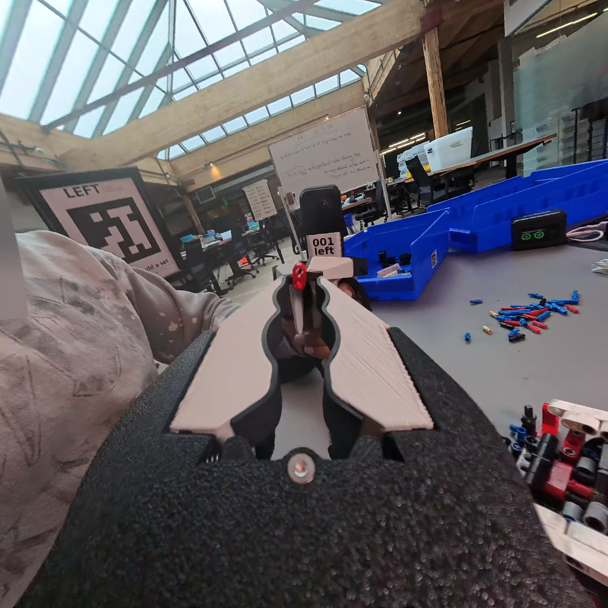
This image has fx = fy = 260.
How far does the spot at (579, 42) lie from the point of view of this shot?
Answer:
11.5 feet
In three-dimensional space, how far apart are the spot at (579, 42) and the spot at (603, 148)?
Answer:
4.8 feet
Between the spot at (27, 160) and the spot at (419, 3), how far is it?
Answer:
22.9 feet
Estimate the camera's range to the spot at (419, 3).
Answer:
13.8 feet
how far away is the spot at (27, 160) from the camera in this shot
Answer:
13.9 feet
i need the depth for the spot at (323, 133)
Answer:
7.4 feet
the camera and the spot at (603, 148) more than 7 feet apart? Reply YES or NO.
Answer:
YES
